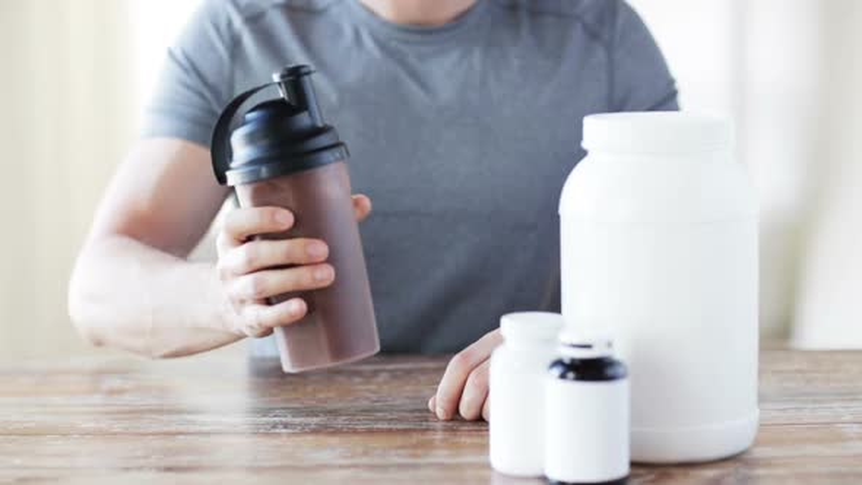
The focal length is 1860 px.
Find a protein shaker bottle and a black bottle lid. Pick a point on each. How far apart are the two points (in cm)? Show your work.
Protein shaker bottle: at (317, 206), depth ≈ 143.7 cm
Black bottle lid: at (275, 133), depth ≈ 139.5 cm
Gap across the image ≈ 6.1 cm
Depth gap = 143.7 - 139.5 = 4.2 cm
Distance = √(gap across the image² + depth gap²) = √(6.1² + 4.2²) = 7.4 cm
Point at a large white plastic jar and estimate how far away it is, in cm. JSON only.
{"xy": [668, 276], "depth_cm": 132.3}
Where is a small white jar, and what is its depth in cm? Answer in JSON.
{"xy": [520, 392], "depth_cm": 132.4}
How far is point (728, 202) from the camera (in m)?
1.333
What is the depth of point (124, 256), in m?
1.845
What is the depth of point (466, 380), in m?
1.520
